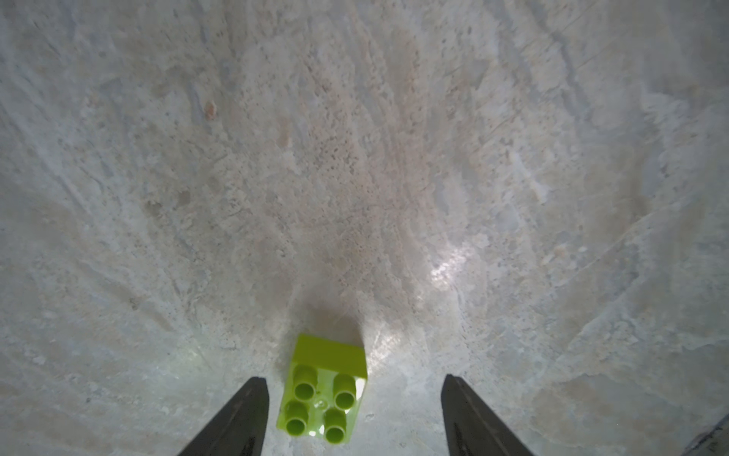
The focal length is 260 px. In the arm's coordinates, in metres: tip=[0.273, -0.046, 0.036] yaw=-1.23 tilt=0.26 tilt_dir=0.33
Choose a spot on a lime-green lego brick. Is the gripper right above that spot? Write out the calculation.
Lime-green lego brick: at (327, 369)
Spot straight below the gripper: (354, 351)
Gap right in the picture ≈ -0.011 m
Gap up in the picture ≈ -0.005 m
Picture right, in the arm's axes = (cos(yaw), sin(yaw)) = (cos(-1.23), sin(-1.23)) = (0.334, -0.942)
Picture up, in the arm's axes = (-sin(yaw), cos(yaw)) = (0.942, 0.334)
Move = gap right × picture right + gap up × picture up = -0.011 × (0.334, -0.942) + (-0.005) × (0.942, 0.334) = (-0.008, 0.009) m
Goal = tip + move = (0.273, -0.046) + (-0.008, 0.009) = (0.265, -0.037) m
Length of the move = √((-0.008)² + 0.009²) = 0.012 m
Lined up (within 0.02 m)? 0.012 < 0.02, so yes
